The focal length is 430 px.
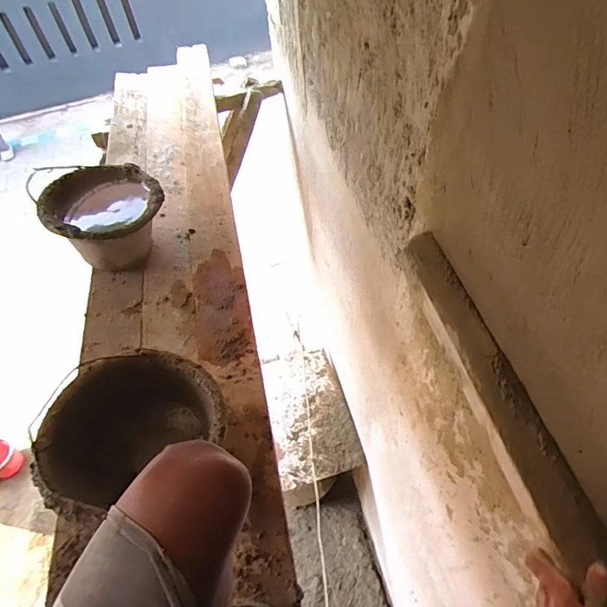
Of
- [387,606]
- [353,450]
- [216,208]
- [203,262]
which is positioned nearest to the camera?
[203,262]

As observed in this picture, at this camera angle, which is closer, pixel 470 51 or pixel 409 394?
pixel 470 51

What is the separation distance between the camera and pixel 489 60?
1.445 feet

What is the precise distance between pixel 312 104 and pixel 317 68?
0.406 ft

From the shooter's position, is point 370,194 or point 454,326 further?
point 370,194

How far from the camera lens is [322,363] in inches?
84.32

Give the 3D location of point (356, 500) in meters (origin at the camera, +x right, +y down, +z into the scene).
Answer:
(0.301, 1.114, 2.447)

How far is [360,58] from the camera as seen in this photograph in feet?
2.76

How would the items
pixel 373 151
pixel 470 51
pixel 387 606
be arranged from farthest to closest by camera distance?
1. pixel 387 606
2. pixel 373 151
3. pixel 470 51

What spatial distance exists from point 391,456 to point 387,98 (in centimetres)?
104.5

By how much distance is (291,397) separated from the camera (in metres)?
2.06

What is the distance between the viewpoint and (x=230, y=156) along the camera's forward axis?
5.666 feet

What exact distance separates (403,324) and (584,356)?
0.53 meters

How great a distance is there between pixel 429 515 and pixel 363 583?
57.20 inches

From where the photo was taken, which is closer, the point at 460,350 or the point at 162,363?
the point at 460,350

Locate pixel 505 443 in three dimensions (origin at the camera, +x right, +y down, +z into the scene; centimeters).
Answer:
(23.1, 16.0, 49.6)

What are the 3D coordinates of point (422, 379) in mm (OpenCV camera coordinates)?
(246, 157, 897)

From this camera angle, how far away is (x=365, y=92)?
2.802 ft

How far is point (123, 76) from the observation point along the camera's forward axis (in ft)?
5.54

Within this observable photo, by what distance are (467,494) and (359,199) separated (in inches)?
26.27

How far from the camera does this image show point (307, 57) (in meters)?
1.22

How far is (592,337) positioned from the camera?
1.302 ft

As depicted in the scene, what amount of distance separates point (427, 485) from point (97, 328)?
85.8cm
